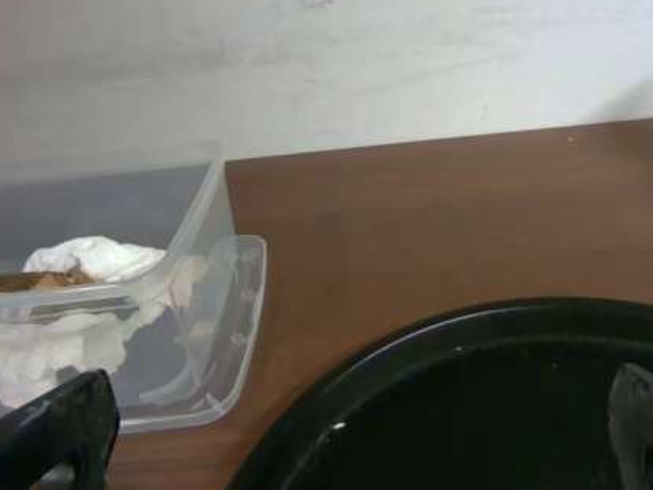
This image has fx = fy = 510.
* **sideways and up-down fingertip shift to the shallow black tray located at (461, 410):** Right 54mm, down 153mm
* **range to the shallow black tray located at (461, 410):** 286mm
